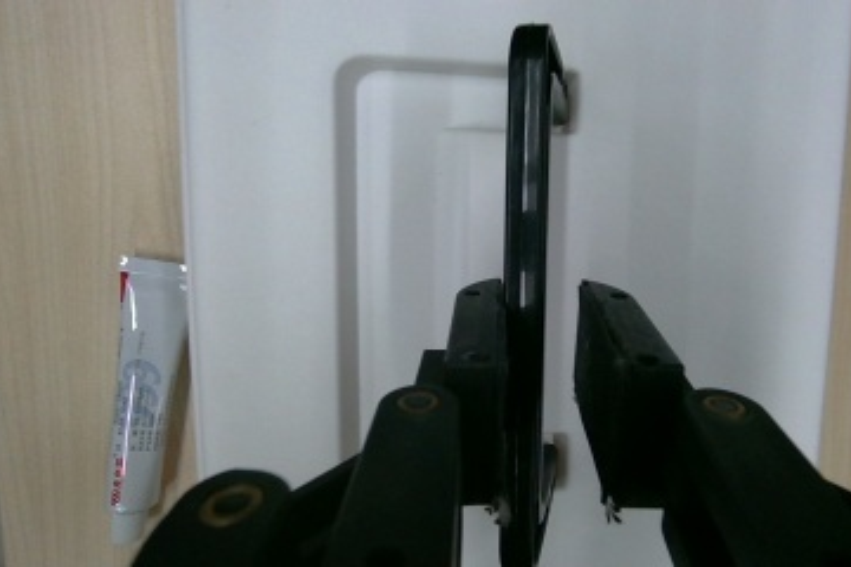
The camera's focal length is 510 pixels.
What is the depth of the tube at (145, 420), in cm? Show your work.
Real size: about 13.4 cm
Opposite edges: (138, 536), (156, 260)
Apparent size = sqrt((156 - 138)^2 + (536 - 260)^2) = 277 px
Distance from the camera = focal length * real size / apparent size = 510 * 13.4 / 277 = 24.7 cm
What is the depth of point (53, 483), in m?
0.25
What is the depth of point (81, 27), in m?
0.23
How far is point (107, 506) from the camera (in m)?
0.25
